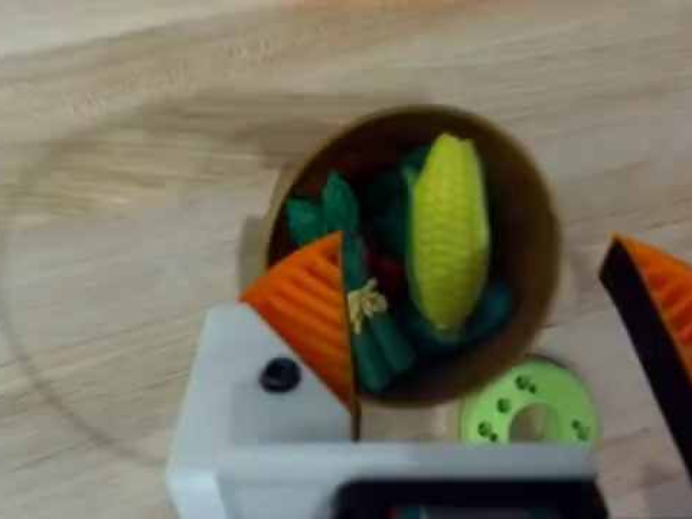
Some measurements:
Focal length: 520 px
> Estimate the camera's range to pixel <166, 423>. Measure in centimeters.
31.7
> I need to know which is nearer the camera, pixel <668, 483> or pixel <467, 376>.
pixel <467, 376>
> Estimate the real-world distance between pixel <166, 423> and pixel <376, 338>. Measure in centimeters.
14.7
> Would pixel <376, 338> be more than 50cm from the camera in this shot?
No
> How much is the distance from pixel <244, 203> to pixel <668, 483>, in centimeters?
34.7
